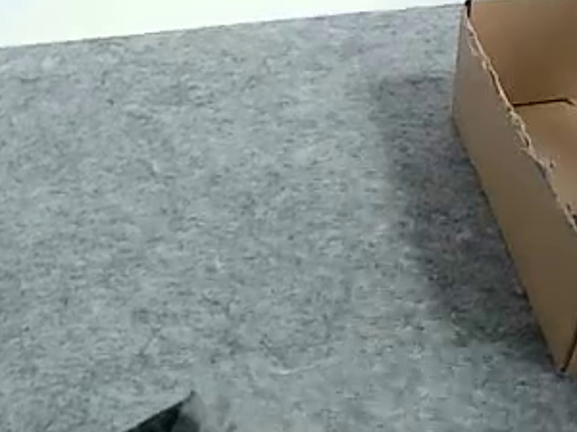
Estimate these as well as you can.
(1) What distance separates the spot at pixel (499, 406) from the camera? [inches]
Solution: 10.2 in
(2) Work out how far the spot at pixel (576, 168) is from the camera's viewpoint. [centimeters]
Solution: 34.3 cm
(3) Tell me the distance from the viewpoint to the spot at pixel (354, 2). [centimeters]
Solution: 44.6 cm
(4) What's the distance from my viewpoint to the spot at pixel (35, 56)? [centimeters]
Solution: 42.2 cm
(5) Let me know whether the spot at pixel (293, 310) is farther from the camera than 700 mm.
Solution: no
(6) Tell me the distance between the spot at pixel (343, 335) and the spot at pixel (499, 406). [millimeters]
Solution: 54 mm
